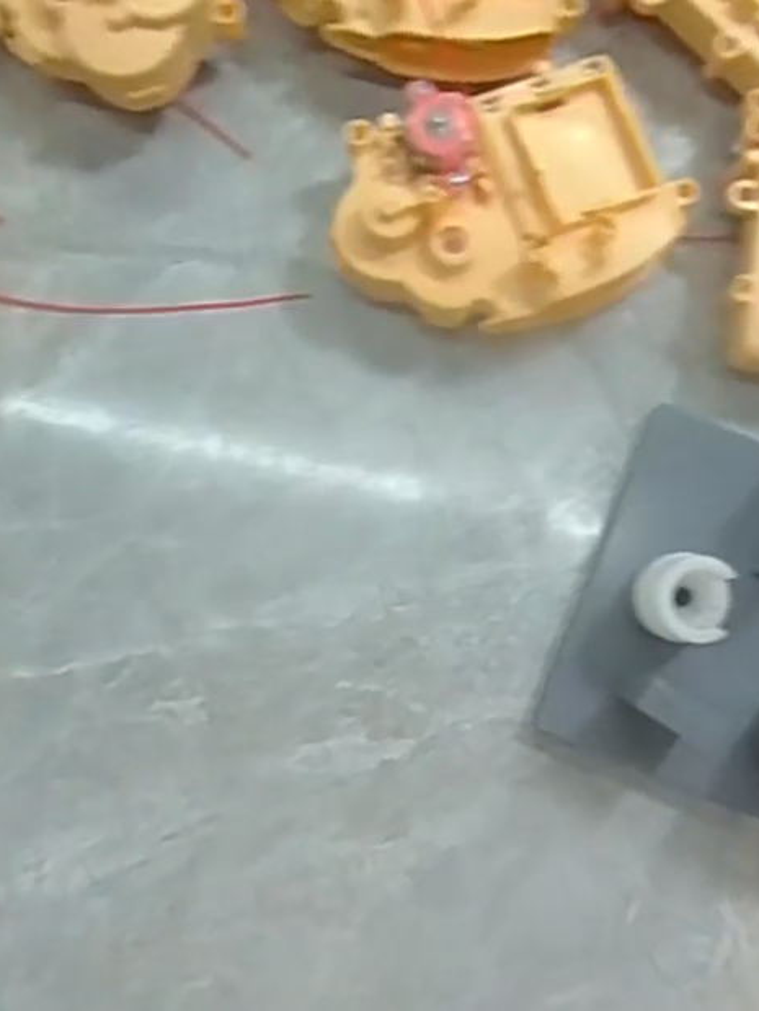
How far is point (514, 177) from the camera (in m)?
0.272
